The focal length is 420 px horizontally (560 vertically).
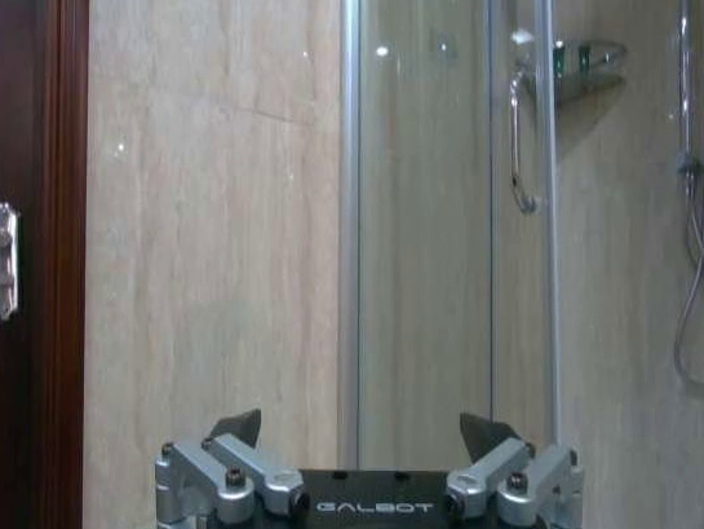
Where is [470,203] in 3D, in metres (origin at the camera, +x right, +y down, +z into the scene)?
(0.193, -0.074, 0.706)

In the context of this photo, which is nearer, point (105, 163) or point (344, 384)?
point (105, 163)

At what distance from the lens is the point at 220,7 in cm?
83.5

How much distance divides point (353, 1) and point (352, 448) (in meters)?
0.75

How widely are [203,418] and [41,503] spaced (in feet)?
0.85

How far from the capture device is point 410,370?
0.80 metres

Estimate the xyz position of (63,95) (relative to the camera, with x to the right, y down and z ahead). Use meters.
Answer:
(-0.465, -0.204, 0.670)

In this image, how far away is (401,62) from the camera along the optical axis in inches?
35.09

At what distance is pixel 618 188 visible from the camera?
51.16 inches

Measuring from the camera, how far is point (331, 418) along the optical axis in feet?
3.06

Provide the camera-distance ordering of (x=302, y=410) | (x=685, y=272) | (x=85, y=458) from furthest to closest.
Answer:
(x=685, y=272), (x=302, y=410), (x=85, y=458)

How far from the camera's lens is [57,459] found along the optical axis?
64.2cm

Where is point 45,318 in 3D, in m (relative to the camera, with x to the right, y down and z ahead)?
(-0.483, 0.064, 0.645)

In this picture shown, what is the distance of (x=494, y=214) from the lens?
0.67 metres

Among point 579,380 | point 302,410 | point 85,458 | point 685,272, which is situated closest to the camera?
point 85,458

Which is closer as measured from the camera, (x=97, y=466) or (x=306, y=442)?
(x=97, y=466)

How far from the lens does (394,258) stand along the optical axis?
866 millimetres

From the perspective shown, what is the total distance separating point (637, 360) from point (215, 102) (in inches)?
48.46

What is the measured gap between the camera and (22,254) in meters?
0.71

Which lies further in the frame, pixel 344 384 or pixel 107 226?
pixel 344 384

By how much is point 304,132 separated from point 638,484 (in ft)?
3.81

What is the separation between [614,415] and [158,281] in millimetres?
1268

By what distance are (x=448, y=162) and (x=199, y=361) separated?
534 millimetres
